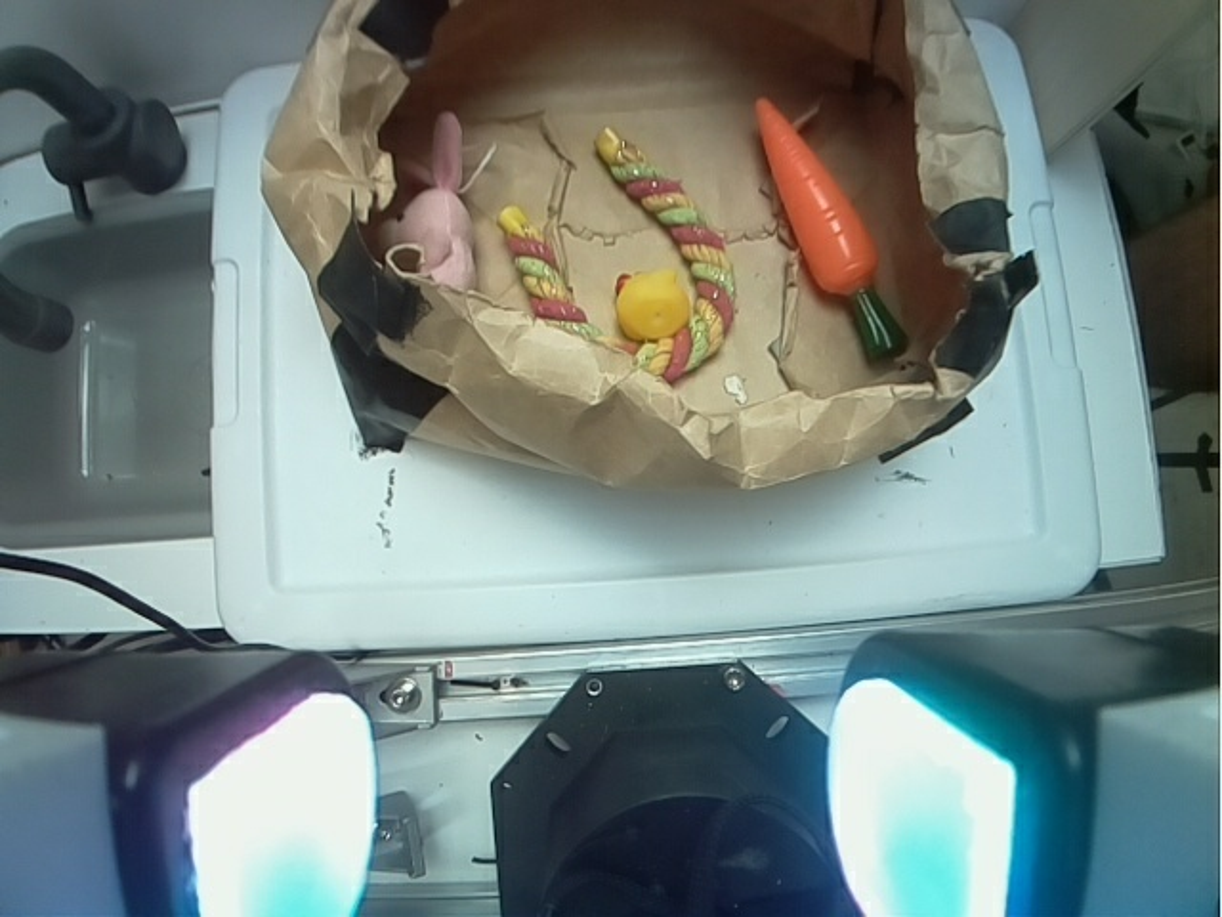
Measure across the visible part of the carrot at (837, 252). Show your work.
Physical size ≈ 13.2 cm
Endpoints: (762, 100), (890, 357)
Size in pixels = √((890 - 762)² + (357 - 100)²) = 287 px
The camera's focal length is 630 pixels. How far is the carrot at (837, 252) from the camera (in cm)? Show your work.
Distance from the camera = focal length × physical size / size in pixels = 630 × 13.2 / 287 = 29.0 cm
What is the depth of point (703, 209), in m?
0.300
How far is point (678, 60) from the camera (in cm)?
29.8
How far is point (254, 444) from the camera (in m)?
0.297
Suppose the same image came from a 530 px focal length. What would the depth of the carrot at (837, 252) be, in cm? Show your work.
Distance from the camera = focal length × physical size / size in pixels = 530 × 13.2 / 287 = 24.4 cm
